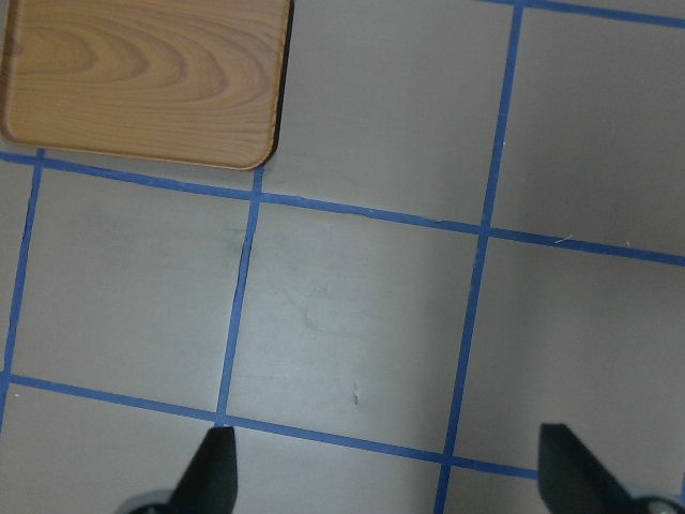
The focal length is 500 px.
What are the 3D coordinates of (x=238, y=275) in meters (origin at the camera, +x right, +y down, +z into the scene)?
(-0.116, 0.021, 0.526)

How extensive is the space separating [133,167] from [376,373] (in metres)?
0.340

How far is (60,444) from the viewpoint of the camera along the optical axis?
536 mm

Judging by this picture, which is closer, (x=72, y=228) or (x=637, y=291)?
(x=637, y=291)

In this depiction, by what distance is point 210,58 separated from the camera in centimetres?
52.7

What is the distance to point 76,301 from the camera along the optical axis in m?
0.536

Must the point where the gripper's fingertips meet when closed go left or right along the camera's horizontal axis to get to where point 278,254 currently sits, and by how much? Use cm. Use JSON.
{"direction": "left", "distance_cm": 8.4}

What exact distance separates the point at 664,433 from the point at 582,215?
0.235 m

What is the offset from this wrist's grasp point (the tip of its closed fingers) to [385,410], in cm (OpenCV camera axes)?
(2.8, 10.3, 35.5)

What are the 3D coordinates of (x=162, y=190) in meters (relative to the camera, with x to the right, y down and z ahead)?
(-0.198, -0.071, 0.531)

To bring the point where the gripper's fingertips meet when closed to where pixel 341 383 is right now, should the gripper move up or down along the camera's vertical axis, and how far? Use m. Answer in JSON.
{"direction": "down", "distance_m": 0.075}

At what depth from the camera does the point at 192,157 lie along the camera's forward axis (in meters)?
0.527

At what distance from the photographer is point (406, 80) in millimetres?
517

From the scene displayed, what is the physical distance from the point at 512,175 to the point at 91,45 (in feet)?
1.546

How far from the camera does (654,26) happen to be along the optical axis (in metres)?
0.503

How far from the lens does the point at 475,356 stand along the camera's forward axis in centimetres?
51.1

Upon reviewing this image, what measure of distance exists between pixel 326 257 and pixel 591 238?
0.272 meters

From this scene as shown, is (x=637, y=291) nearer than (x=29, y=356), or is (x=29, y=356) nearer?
(x=637, y=291)

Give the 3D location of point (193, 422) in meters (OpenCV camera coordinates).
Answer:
(-0.164, 0.177, 0.527)

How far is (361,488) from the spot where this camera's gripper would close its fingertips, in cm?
40.1

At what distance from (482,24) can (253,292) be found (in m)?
0.369

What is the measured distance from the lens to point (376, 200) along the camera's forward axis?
518mm

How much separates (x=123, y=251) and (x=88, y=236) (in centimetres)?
4.3

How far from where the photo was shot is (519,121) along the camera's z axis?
51.0 cm
